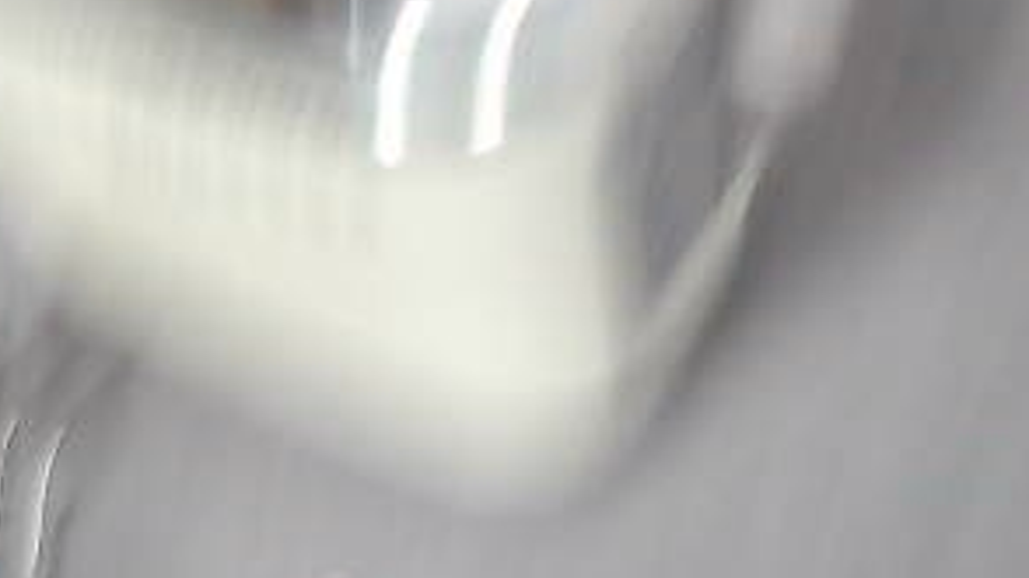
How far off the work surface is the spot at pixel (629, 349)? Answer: 42 mm.
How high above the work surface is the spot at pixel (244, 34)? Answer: 172 mm.
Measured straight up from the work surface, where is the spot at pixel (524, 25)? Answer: 179 mm.
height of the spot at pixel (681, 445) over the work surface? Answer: 0 mm.
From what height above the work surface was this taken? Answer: 449 mm.
